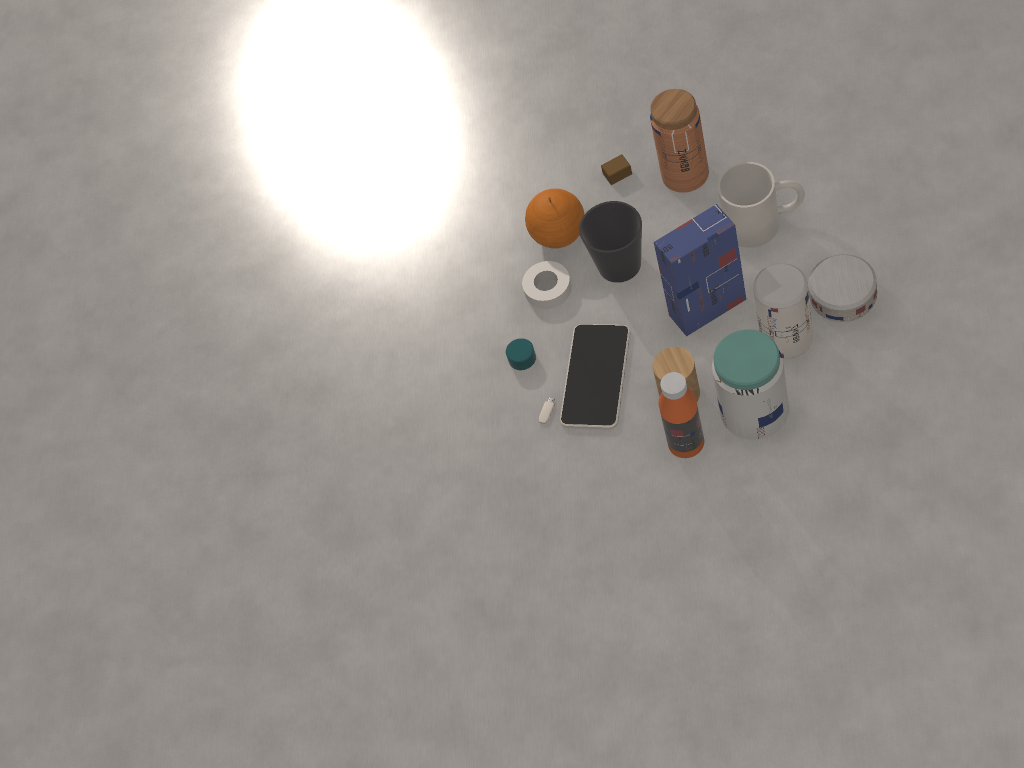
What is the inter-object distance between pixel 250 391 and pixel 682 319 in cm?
57.8

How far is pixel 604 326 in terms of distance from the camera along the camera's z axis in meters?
2.55

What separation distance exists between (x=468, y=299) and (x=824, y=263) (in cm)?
46.9

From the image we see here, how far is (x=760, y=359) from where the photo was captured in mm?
2339

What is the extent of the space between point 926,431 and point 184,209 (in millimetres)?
1087

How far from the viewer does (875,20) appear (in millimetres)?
2747

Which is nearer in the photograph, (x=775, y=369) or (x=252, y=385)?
(x=775, y=369)

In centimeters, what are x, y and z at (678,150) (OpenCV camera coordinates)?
(21.6, -30.3, 256.8)

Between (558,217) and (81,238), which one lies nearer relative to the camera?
(558,217)

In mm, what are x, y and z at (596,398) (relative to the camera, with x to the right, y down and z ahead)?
(106, 18, 2497)

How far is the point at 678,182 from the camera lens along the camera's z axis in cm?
262.7

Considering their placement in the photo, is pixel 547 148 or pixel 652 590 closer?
pixel 652 590

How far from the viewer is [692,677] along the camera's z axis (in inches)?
89.93

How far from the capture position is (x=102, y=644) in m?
2.45

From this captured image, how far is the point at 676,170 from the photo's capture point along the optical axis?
2605mm

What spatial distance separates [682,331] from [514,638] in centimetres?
46.4

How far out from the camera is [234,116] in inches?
113.08

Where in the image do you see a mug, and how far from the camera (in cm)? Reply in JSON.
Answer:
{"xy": [754, 202], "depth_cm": 261.6}
